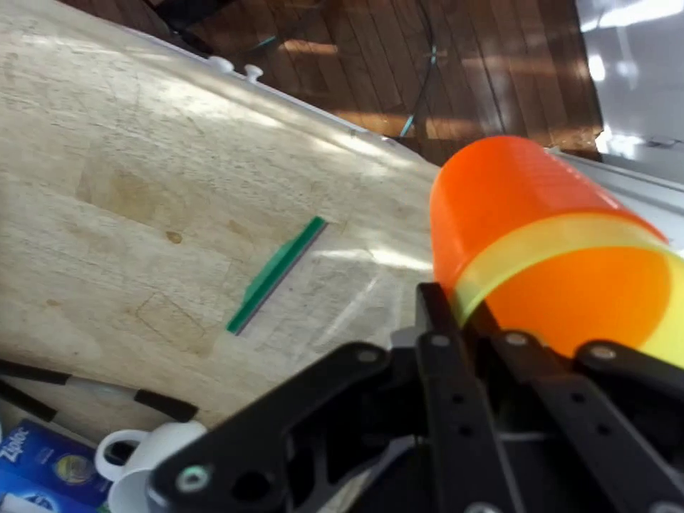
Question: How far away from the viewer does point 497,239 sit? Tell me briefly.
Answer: That's 146 millimetres.

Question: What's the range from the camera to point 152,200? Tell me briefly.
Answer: Estimated at 560 millimetres.

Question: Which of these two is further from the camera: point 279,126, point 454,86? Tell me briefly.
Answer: I think point 454,86.

